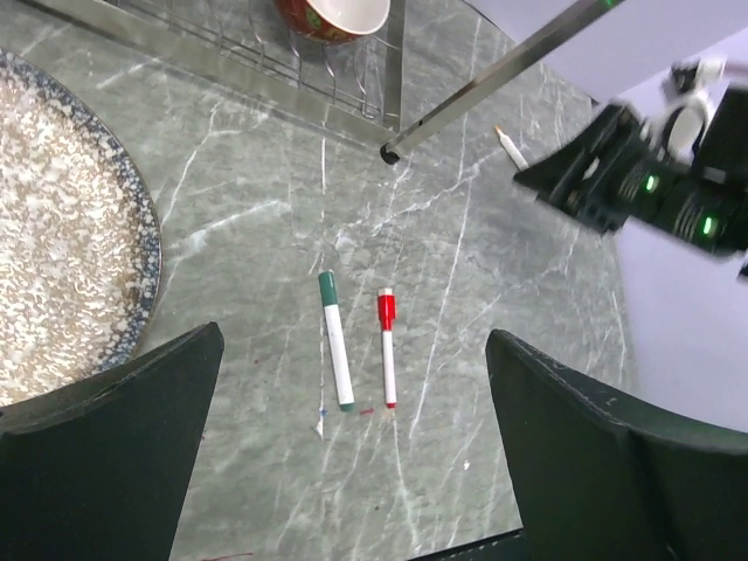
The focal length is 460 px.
From the camera's view, the green cap at 329,284 is located, with respect to the hand, on the left.
From the camera's view, the red cap at 386,309 is located, with respect to the hand, on the right.
